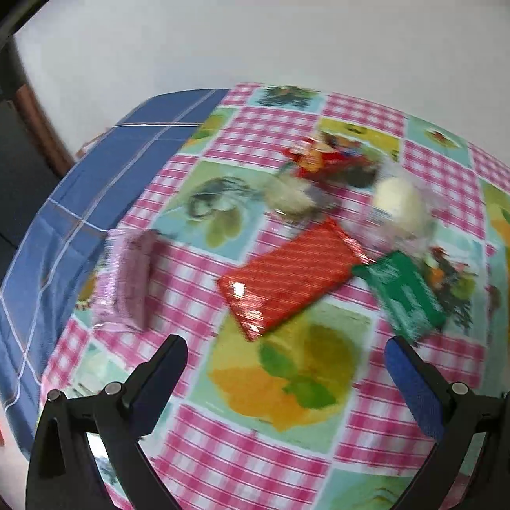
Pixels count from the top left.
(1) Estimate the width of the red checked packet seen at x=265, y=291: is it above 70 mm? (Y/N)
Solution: N
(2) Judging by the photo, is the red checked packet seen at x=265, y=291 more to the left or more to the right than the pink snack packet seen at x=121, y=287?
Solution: right
